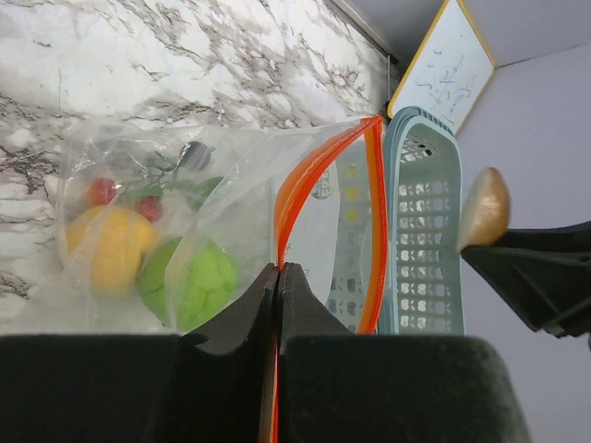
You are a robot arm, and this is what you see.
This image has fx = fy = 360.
Q1. Is the gap between the camera and pixel (64,281) smaller than 20cm?
1) Yes 2) No
A1. 2

Q2. What depth does the camera see pixel (188,425) at?
1) 7.7cm 2) 3.6cm
A2. 2

Q3. Find the depth of pixel (85,29).
1) 49.9cm 2) 28.2cm 3) 88.5cm 4) 15.9cm
A3. 2

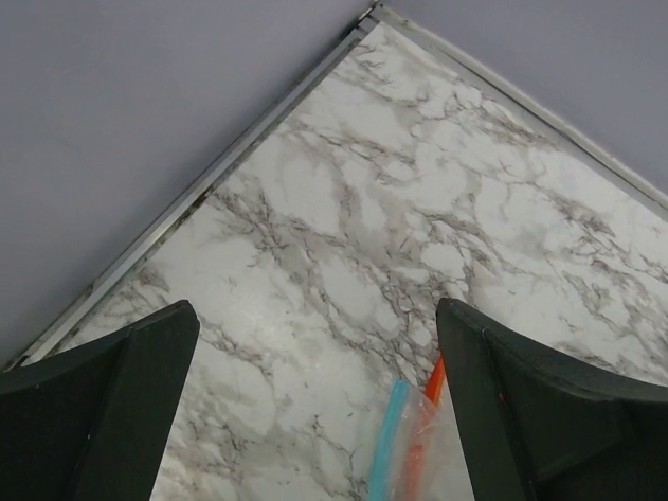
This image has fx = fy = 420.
Q4. Is the gap between the camera and pixel (259,244) smaller than 100cm?
1) No 2) Yes
A4. 2

Q5. What depth does the camera see pixel (128,455) at?
1) 17.9cm 2) 9.8cm 3) 2.9cm 4) 5.3cm
A5. 2

Q6. Find the depth of pixel (346,121).
1) 54.2cm 2) 36.6cm
A6. 1

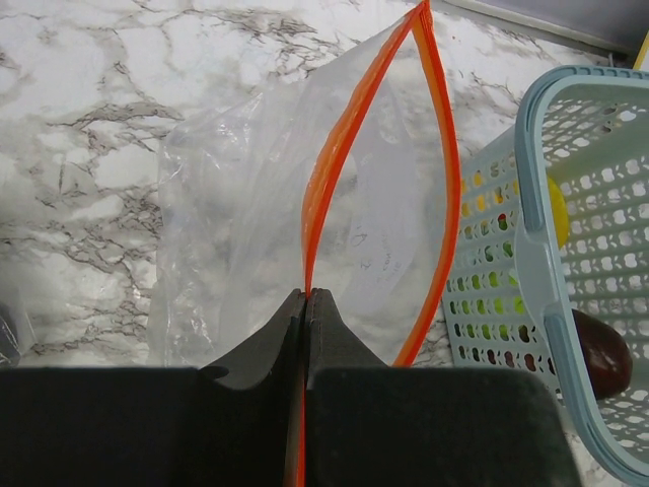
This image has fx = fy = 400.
Q7. Is the gap between the camera and pixel (283,242) smaller than 20cm?
1) No 2) Yes
A7. 1

Q8. What depth does the camera see pixel (37,72) at?
1) 47.4cm 2) 33.3cm
A8. 2

Q9. Find the depth of pixel (211,240).
1) 54.1cm 2) 15.5cm 3) 23.5cm 4) 35.7cm
A9. 4

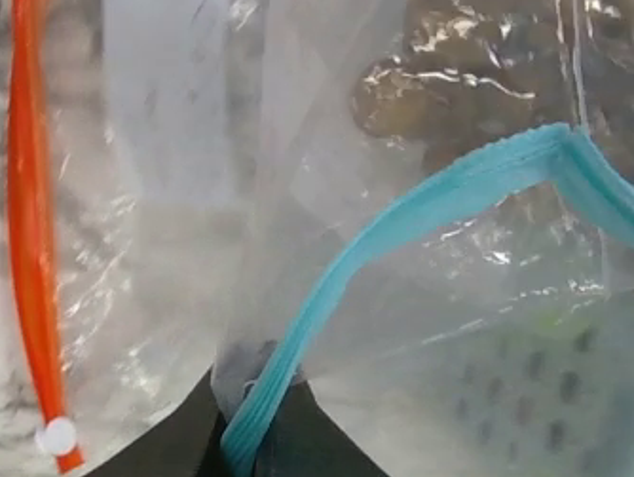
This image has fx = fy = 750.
Q10. Is the gap between the camera and pixel (82,158) smaller than 78cm?
1) No 2) Yes
A10. 2

Q11. What depth does the camera see pixel (131,339) at?
1) 34.8cm 2) 19.0cm
A11. 1

Q12. Find the depth of pixel (162,18).
1) 21.6cm 2) 47.3cm 3) 32.0cm
A12. 3

